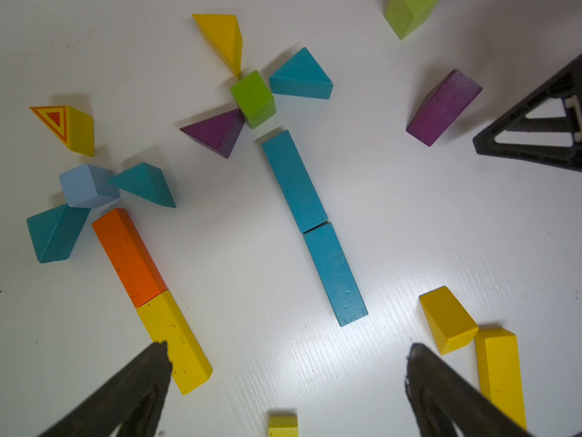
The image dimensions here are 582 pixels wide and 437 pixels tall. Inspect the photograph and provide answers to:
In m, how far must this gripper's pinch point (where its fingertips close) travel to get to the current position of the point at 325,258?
0.142

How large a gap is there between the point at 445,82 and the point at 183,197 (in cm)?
26.4

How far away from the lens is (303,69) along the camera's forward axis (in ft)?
0.712

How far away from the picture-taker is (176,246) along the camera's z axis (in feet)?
0.811

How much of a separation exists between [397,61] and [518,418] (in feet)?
1.105

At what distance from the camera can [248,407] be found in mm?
246

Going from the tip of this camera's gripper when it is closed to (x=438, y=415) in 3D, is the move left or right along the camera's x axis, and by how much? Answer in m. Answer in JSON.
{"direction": "right", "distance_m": 0.049}

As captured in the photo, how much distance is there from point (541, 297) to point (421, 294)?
11.8cm

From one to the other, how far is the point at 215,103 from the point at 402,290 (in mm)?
257

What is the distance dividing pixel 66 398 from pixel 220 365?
6.43 inches

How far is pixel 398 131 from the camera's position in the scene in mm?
245

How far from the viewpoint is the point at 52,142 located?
0.818ft

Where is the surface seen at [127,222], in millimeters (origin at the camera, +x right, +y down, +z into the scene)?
(-162, 4, 240)

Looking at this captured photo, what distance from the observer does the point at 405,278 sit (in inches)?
9.62

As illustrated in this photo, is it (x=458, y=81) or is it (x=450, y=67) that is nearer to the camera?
(x=458, y=81)

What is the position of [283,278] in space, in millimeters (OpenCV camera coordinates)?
(-8, 57, 246)

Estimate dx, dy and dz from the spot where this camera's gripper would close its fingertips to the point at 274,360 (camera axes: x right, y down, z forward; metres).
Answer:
(-0.015, 0.083, 0.150)

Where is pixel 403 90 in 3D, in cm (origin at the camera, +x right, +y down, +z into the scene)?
(11.2, -12.0, 24.5)

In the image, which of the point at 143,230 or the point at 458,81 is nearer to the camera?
the point at 458,81

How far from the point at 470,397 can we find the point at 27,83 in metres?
0.412

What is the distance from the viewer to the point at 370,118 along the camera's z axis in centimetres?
24.5

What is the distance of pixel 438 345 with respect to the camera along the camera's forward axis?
9.34 inches

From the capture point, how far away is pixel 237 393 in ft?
0.806

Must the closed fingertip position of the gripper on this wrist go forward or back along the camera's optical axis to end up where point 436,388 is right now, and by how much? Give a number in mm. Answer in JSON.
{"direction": "back", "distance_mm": 19}
